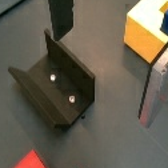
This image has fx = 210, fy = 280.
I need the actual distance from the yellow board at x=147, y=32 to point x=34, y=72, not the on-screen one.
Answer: The distance is about 0.210 m.
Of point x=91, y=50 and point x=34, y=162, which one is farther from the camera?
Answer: Point x=91, y=50 is farther.
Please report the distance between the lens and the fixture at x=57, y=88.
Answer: Estimated at 0.369 m.
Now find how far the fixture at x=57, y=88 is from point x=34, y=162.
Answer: My estimate is 0.119 m.
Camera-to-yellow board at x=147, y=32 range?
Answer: I'd estimate 0.368 m.
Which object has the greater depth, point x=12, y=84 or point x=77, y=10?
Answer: Point x=77, y=10.
